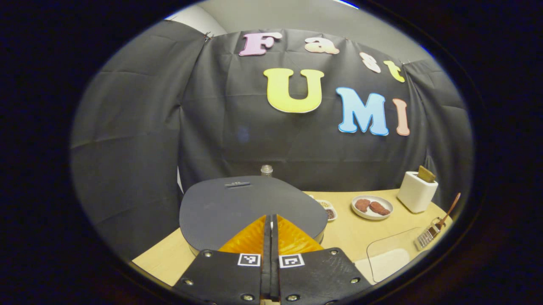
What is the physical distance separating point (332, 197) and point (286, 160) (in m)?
0.339

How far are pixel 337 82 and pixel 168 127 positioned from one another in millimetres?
1045

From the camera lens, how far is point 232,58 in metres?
0.661

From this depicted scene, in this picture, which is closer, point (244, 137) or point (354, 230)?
point (354, 230)

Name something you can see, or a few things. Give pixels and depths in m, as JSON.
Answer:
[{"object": "tabletop", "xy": [352, 231], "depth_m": 0.333}]

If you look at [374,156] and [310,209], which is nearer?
[310,209]

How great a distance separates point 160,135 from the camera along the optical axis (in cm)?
57.6

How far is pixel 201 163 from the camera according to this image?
2.548 ft

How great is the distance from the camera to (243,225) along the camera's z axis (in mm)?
167

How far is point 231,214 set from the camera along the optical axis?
19.1 cm

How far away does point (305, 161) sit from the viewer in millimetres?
721

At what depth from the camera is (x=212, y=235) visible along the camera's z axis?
0.458 feet

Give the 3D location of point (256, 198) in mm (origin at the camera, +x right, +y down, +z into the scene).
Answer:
(-27, 92, 241)

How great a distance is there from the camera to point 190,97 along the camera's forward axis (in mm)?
701

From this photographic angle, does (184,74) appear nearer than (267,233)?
No

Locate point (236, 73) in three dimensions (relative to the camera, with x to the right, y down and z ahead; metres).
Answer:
(-0.212, -0.574, 0.673)

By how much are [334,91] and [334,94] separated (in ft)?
0.071

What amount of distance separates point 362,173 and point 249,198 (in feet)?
2.520
